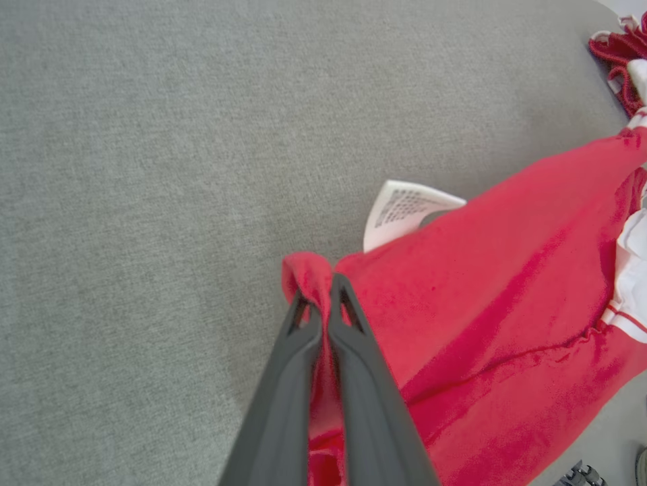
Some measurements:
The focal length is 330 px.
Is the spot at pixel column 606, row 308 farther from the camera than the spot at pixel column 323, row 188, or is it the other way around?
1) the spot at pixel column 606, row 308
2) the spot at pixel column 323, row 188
1) the spot at pixel column 606, row 308
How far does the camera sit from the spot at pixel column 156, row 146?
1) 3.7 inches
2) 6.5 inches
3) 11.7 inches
2) 6.5 inches
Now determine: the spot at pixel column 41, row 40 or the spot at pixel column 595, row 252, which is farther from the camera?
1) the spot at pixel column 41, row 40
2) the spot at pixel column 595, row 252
2) the spot at pixel column 595, row 252
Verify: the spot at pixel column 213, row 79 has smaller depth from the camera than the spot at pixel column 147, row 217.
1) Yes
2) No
2) No
